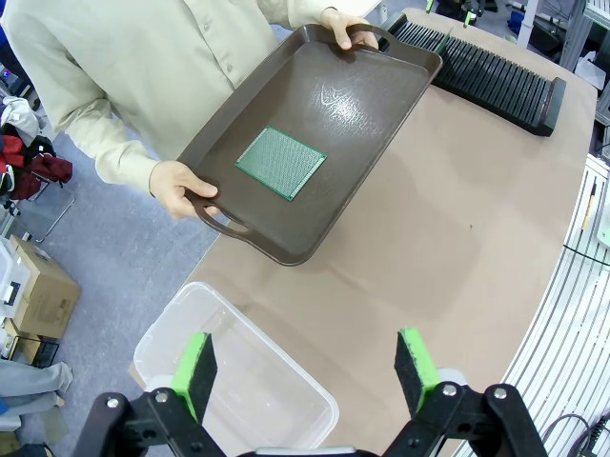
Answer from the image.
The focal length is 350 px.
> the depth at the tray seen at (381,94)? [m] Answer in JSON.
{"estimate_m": 0.490}
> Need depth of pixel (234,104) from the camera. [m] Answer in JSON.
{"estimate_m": 0.539}
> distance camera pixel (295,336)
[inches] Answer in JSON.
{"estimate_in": 22.8}
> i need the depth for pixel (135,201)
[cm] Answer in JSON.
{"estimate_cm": 185.1}
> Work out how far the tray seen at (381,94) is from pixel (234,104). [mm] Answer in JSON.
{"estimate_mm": 239}
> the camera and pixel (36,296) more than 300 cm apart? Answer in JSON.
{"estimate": false}
